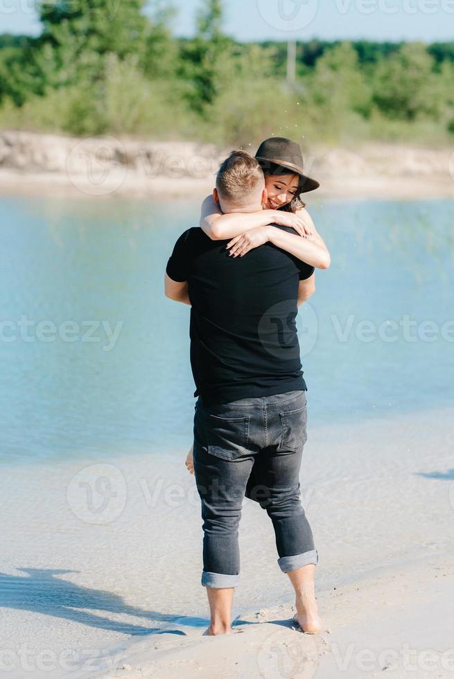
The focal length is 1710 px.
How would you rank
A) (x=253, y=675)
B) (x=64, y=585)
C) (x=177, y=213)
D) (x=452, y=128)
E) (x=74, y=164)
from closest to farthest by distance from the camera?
(x=253, y=675)
(x=64, y=585)
(x=177, y=213)
(x=74, y=164)
(x=452, y=128)

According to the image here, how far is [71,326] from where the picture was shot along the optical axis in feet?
46.8

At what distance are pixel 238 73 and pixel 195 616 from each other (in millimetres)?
49388

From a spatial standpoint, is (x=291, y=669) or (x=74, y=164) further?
(x=74, y=164)

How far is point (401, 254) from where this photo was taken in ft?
72.1

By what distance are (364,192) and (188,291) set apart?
39.5 m

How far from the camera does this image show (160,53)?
55.5m

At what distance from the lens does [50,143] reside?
138 ft

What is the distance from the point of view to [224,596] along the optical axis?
4676 millimetres

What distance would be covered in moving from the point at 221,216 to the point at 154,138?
4039cm

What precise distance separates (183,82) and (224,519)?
50.1m

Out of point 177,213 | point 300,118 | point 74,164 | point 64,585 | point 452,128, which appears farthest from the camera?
point 452,128

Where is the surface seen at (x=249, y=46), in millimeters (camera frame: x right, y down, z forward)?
(791, -10156, 59156)

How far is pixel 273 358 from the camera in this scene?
456 centimetres

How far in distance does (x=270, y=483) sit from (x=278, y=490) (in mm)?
27

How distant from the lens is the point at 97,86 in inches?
1877

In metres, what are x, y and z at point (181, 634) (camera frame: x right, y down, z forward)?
(-0.14, 0.87, 5.06)

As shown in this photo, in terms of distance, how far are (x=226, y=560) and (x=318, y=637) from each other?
324 millimetres

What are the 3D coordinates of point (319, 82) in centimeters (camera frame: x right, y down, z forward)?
(295, -823, 5466)

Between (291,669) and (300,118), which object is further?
(300,118)

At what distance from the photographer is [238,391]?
4477mm

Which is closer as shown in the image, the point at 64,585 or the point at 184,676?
the point at 184,676

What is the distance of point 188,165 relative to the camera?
42.6 meters
